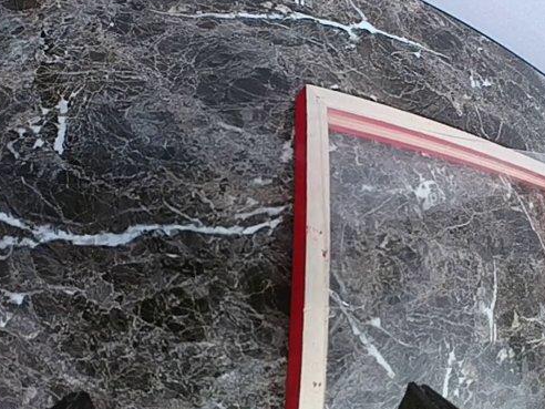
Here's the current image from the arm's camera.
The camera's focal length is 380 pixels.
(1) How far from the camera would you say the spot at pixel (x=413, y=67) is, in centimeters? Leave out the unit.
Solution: 32.8
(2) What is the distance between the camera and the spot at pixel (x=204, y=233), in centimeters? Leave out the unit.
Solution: 22.0
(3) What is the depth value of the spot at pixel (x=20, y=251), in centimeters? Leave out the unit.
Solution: 18.1
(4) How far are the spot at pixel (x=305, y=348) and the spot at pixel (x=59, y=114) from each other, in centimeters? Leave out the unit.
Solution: 20.5
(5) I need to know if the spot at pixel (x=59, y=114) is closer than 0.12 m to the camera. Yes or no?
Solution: no
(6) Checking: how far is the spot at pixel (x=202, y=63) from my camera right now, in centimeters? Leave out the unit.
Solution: 25.3
